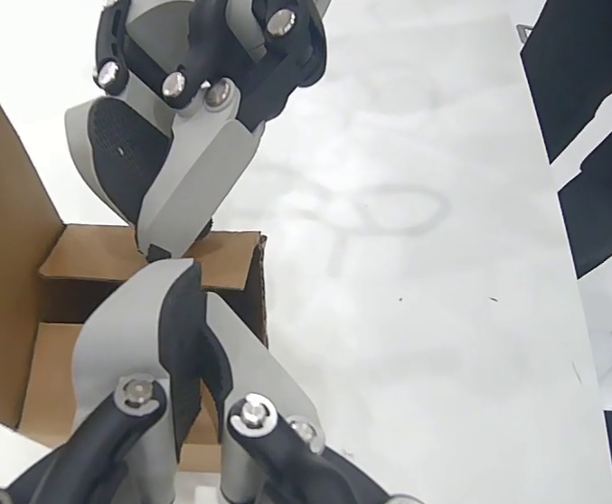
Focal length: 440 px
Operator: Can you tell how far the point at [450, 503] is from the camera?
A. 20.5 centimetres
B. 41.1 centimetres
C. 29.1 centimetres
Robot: A
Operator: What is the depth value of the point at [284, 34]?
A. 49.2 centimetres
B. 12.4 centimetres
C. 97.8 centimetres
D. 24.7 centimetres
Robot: B
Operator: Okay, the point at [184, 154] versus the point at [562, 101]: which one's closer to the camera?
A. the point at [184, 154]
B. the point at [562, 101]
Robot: A
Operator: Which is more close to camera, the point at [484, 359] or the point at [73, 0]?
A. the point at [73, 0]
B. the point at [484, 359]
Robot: B
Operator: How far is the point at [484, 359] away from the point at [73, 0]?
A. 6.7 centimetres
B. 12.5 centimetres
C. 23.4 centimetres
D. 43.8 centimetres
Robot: D
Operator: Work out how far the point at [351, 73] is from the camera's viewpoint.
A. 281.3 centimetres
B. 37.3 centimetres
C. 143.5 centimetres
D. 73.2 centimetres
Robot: B
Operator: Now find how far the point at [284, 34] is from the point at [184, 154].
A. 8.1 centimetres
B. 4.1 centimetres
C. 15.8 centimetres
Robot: B
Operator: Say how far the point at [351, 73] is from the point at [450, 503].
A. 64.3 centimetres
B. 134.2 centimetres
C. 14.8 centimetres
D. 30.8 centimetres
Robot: D
